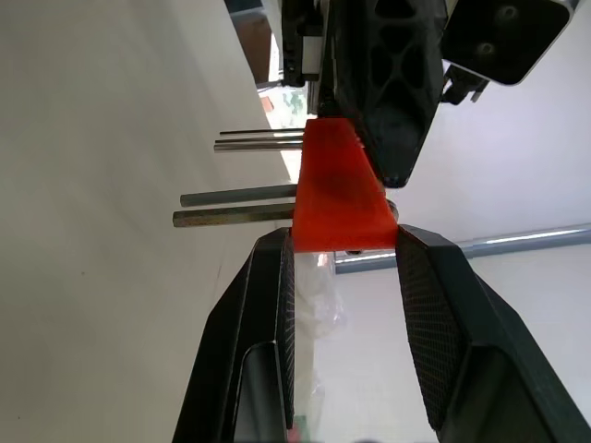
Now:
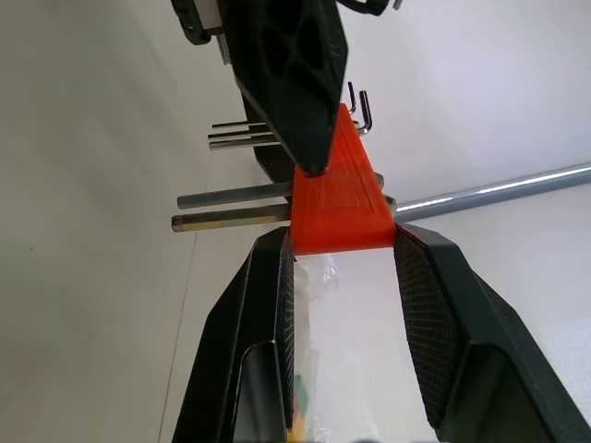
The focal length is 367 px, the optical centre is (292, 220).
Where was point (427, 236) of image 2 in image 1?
on the gripper
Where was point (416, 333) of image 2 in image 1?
on the gripper
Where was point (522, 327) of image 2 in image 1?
on the gripper
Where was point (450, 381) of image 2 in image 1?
on the gripper
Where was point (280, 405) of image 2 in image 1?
on the gripper
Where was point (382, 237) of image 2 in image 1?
on the gripper
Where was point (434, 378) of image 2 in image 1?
on the gripper
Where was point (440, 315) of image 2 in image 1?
on the gripper
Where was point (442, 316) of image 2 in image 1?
on the gripper
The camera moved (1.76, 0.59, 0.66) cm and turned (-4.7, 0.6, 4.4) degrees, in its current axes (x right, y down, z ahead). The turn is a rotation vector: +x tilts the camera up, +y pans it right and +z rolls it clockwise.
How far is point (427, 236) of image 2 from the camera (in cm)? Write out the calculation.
In image 1: it moves with the camera, so can't triangulate
Depth by eye ≈ 8.3 cm
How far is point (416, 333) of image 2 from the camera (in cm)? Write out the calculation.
In image 1: it moves with the camera, so can't triangulate
Depth by eye ≈ 7.8 cm
